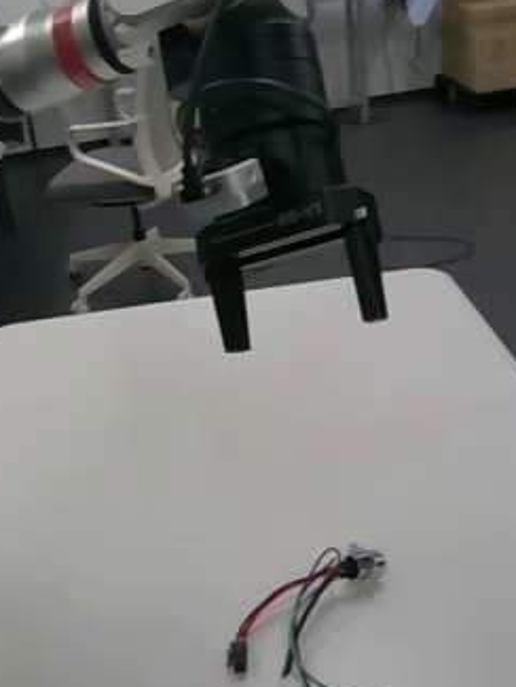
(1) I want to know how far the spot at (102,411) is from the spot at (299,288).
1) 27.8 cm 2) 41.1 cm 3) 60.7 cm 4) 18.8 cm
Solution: 2
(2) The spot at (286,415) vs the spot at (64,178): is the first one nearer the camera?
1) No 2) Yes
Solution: 2
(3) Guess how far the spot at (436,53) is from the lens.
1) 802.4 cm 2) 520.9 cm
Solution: 2
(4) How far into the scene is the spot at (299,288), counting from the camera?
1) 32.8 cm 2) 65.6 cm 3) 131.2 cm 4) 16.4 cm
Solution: 3
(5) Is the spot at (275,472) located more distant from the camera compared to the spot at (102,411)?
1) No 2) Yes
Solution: 1
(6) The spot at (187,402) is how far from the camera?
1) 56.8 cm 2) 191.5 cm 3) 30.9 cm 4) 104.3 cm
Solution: 4
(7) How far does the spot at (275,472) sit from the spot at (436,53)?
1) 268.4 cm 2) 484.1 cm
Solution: 2
